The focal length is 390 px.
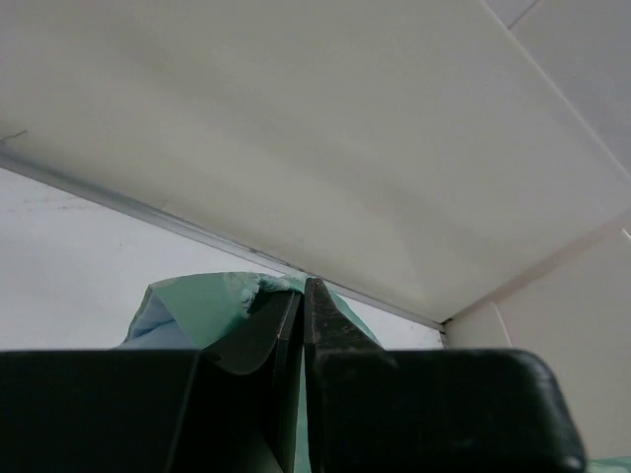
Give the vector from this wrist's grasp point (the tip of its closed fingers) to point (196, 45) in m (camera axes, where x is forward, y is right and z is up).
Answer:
(0.339, -0.149, 0.267)

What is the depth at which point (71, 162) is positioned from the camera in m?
0.607

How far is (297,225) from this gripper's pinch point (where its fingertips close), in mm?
604

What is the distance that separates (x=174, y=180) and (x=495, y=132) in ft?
1.753

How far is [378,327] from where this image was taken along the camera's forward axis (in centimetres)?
88.8

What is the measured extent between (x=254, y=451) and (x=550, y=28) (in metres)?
0.632

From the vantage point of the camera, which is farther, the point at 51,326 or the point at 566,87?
the point at 566,87

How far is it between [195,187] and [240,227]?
119 millimetres

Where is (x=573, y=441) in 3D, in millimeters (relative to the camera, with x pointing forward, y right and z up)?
(30, 20, -15)

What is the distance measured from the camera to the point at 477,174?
68.3 cm

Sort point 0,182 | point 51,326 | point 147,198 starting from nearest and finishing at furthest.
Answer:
point 51,326 → point 0,182 → point 147,198

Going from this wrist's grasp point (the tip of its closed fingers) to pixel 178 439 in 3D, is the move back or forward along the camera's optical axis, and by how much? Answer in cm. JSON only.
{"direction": "back", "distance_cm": 11.6}

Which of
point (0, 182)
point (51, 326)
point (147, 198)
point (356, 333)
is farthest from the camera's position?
point (147, 198)

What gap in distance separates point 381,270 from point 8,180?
69.5 cm

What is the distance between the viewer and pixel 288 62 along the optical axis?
1.678 ft

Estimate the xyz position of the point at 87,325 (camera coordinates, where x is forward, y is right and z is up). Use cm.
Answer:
(51.2, -31.0, -11.2)

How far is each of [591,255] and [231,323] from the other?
37.32 inches

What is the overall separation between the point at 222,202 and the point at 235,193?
0.033m

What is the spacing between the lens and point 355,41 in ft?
1.631

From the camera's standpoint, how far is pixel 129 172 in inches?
24.84

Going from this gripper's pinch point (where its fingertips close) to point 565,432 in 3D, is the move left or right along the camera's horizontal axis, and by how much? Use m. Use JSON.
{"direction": "right", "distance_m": 0.025}

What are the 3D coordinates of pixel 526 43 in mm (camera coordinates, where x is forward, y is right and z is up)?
(518, 283, 269)

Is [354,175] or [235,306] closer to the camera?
[235,306]

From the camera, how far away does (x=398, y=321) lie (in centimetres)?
95.0

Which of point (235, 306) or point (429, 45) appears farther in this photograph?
point (429, 45)

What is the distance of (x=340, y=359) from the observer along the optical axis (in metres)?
0.034

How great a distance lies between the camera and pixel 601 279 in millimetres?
813
